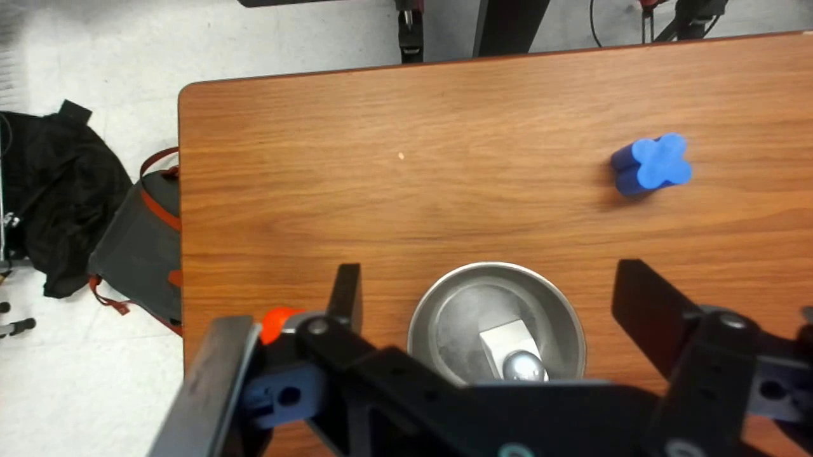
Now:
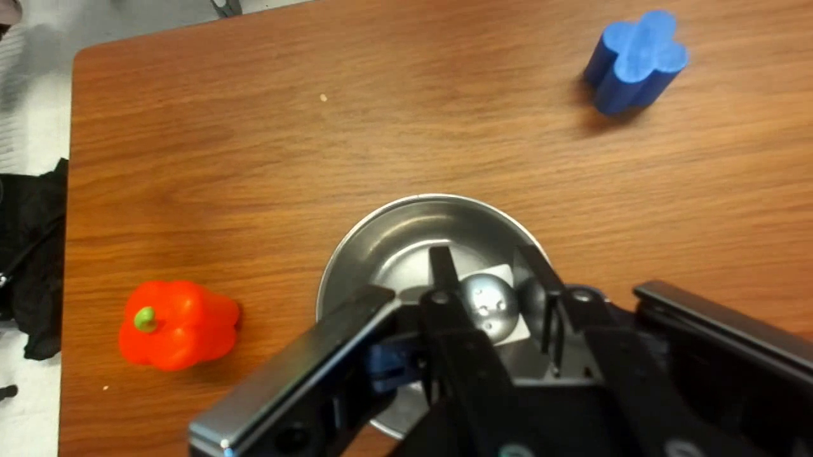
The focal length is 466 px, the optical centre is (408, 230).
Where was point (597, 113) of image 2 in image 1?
[617, 192]
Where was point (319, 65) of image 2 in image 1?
[398, 127]
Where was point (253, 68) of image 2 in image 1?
[341, 124]
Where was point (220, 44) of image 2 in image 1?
[313, 98]
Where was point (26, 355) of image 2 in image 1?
[46, 293]
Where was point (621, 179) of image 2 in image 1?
[629, 246]
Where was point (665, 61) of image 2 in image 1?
[675, 174]
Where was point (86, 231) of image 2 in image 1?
[199, 249]
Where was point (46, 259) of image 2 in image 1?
[58, 202]
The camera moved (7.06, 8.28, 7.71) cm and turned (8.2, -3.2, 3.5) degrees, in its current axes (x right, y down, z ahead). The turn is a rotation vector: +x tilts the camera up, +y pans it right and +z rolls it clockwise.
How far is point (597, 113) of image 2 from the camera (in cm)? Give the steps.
Same point in image 1: (617, 192)
Lens distortion: small
Without the rotation = (617, 192) rotated by (-8.2, 3.2, -3.5) degrees = (648, 245)
Disparity in y = 245 - 113 = 132 px
Pixels from centre = 245 - 230 = 15 px
Depth = (focal length * move down - pixels from centre * move ahead) / disparity = (466 * 8.28 - 15 * 7.71) / 132 = (3858.48 - 115.65) / 132 = 3742.83 / 132 = 28.4 cm
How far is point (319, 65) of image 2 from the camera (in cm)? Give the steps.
Same point in image 1: (398, 127)
Lens distortion: small
Without the rotation = (398, 127) rotated by (-8.2, 3.2, -3.5) degrees = (420, 195)
Disparity in y = 195 - 65 = 130 px
Pixels from centre = 195 - 230 = -35 px
Depth = (focal length * move down - pixels from centre * move ahead) / disparity = (466 * 8.28 - (-35) * 7.71) / 130 = (3858.48 - (-269.85)) / 130 = 4128.33 / 130 = 31.8 cm
